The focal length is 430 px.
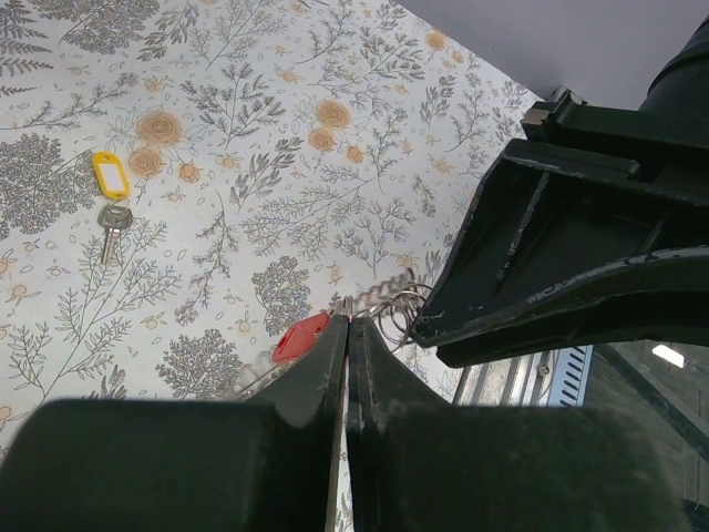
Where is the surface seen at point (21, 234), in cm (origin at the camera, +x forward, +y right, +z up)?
(33.4, -26.4, 2.9)

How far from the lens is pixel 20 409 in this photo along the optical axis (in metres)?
0.293

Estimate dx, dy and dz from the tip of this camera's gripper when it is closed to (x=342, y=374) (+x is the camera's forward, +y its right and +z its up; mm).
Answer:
(-52, 1, -5)

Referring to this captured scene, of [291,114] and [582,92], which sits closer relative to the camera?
[291,114]

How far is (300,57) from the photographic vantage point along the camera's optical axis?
500mm

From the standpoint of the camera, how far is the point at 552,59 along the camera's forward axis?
625 millimetres

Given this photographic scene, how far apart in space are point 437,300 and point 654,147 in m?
0.086

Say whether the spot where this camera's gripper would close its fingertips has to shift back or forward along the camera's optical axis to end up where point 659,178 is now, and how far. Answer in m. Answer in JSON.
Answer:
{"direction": "back", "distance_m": 0.021}

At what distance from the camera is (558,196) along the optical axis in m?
0.152

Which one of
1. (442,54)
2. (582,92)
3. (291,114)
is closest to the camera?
(291,114)

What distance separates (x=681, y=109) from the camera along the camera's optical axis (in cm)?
13.4

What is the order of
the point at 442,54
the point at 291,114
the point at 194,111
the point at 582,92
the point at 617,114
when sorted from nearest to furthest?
the point at 617,114 → the point at 194,111 → the point at 291,114 → the point at 442,54 → the point at 582,92

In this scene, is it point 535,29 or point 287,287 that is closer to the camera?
point 287,287

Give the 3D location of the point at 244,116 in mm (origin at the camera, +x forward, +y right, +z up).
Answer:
(443, -116, 160)

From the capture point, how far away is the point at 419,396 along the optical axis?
79 millimetres

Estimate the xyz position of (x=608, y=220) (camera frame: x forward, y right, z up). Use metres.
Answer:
(0.140, 0.082, 0.017)

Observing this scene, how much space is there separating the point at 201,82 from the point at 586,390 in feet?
1.687

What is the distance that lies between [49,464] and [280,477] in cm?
1.9

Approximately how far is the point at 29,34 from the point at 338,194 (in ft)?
1.067

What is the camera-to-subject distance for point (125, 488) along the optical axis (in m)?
0.030

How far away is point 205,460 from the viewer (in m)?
0.031

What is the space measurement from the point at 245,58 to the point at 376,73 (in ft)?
0.517

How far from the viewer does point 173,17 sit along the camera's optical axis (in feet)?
1.520

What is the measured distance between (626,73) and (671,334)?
0.612 m

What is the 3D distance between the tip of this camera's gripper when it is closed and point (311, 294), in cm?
24.6

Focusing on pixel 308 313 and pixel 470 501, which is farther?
pixel 308 313

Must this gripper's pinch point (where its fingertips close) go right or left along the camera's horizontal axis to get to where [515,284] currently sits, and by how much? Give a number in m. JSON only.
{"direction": "right", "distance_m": 0.059}
